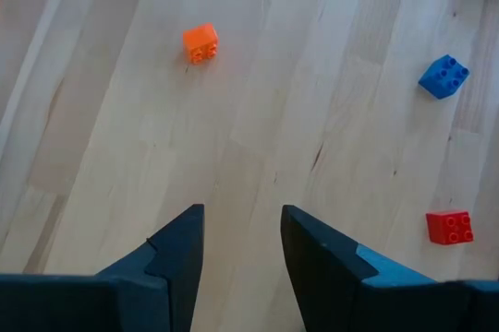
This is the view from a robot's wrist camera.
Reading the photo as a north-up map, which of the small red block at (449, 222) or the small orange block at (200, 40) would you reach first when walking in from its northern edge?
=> The small orange block
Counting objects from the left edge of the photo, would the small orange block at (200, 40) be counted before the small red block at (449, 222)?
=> Yes
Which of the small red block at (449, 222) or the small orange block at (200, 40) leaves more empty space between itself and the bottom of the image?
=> The small orange block
